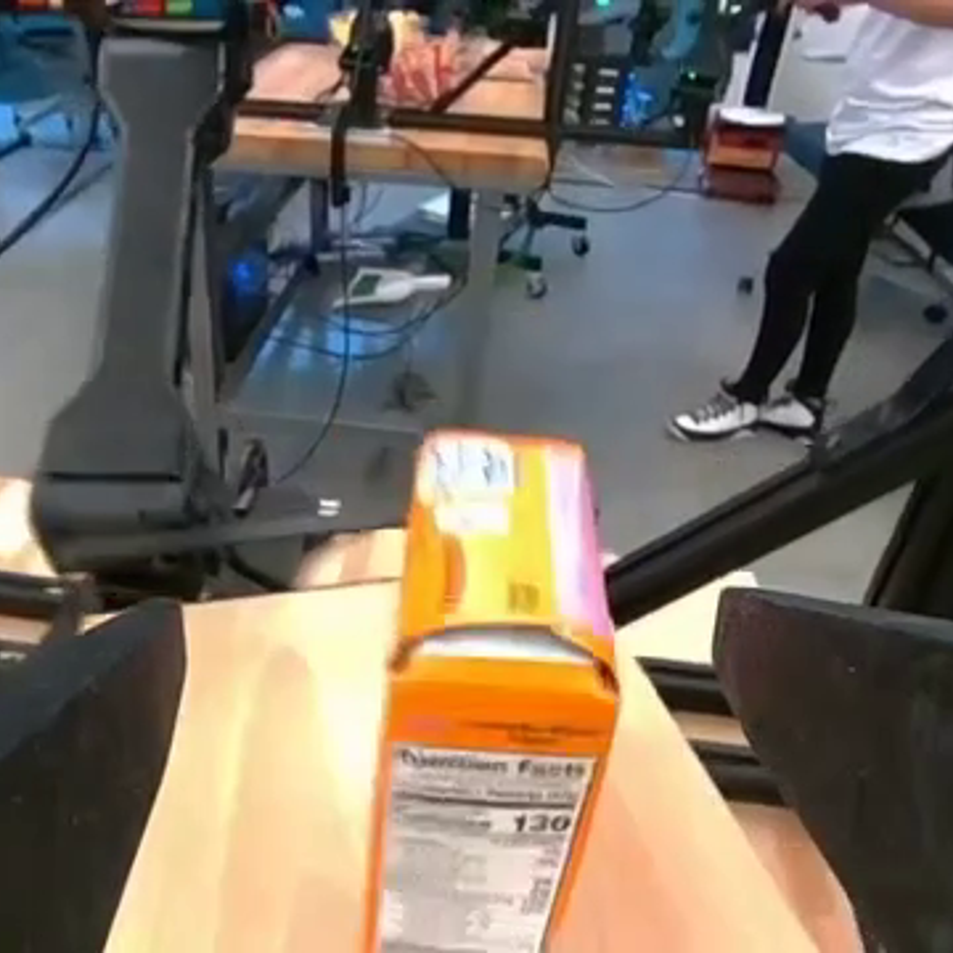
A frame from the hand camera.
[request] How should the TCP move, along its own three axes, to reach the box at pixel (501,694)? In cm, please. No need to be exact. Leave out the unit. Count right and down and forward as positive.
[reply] (+1, +2, +2)
